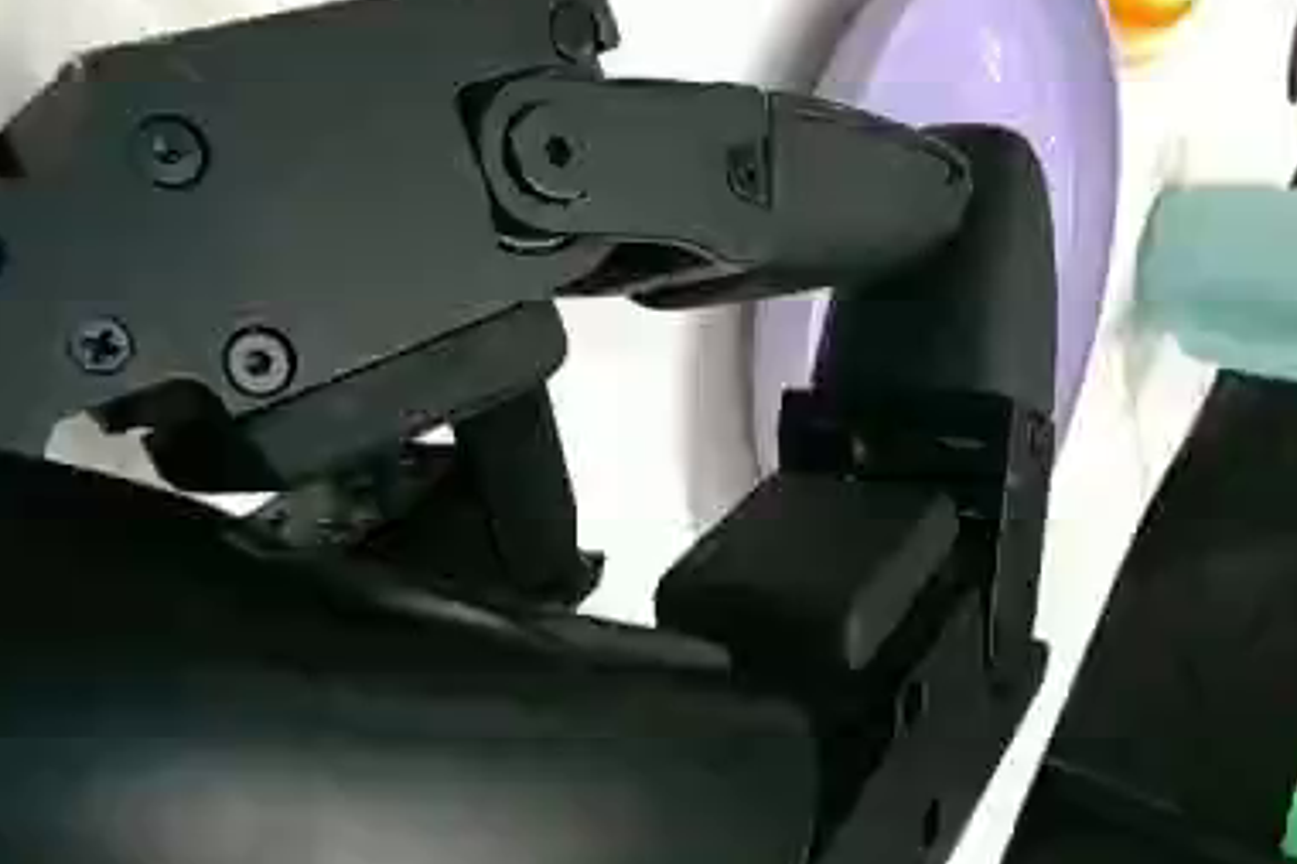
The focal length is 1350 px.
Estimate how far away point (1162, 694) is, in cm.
100.5
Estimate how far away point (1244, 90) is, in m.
0.66
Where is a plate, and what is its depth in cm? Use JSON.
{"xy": [1025, 66], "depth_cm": 38.8}
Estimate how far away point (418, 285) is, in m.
0.08
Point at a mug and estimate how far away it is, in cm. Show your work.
Position in the image: (1264, 278)
Edge pixels: (1263, 376), (1274, 189)
Span in the image = sqrt((1274 - 1263)**2 + (376 - 189)**2) = 187 px
Real span ~ 7.8 cm
Depth = focal length * real span / span in the image = 1350 * 7.8 / 187 = 56.3 cm
